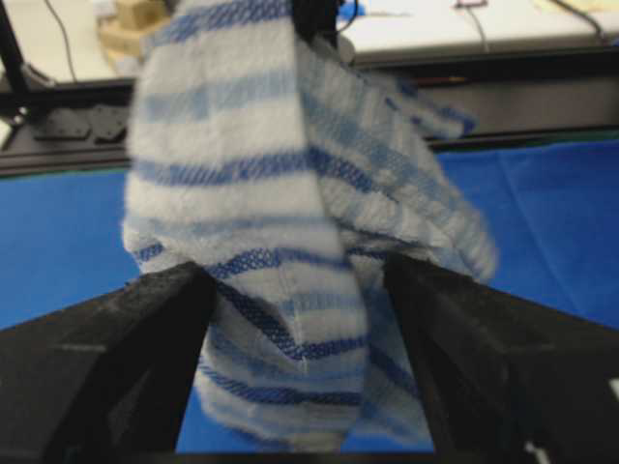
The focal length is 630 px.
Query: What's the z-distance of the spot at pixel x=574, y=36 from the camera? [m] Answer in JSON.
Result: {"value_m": 0.86}
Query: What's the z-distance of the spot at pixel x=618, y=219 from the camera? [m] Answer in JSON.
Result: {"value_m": 0.51}
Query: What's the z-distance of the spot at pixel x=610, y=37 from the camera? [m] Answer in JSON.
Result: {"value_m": 0.85}
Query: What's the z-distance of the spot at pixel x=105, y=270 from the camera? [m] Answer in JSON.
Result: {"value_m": 0.49}
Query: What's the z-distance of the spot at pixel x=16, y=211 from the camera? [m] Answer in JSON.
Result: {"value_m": 0.55}
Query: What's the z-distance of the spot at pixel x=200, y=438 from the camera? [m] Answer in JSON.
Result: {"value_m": 0.37}
